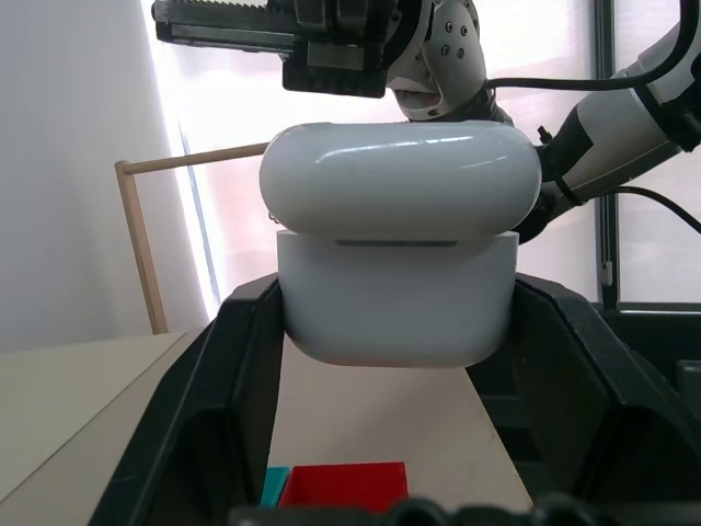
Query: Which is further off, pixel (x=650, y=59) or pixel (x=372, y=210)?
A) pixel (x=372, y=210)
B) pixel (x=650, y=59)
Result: B) pixel (x=650, y=59)
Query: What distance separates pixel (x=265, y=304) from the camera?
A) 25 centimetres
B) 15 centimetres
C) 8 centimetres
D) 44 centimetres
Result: C) 8 centimetres
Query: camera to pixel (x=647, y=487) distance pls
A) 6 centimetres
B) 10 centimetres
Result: A) 6 centimetres
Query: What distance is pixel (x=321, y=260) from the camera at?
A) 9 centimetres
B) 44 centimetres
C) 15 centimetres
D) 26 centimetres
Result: A) 9 centimetres
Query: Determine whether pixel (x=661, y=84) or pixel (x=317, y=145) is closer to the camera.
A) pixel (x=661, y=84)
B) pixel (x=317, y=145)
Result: B) pixel (x=317, y=145)
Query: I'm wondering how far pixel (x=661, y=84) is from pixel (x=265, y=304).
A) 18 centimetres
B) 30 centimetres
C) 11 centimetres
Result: B) 30 centimetres
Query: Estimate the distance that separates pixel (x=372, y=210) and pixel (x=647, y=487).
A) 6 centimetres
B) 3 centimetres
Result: A) 6 centimetres
